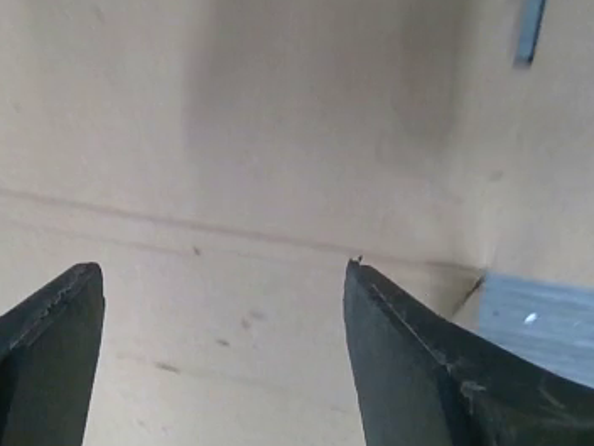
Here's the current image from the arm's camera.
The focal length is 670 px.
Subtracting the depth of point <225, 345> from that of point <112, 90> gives -42 millimetres.
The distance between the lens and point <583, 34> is 157 millimetres.
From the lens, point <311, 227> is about 201 millimetres away.
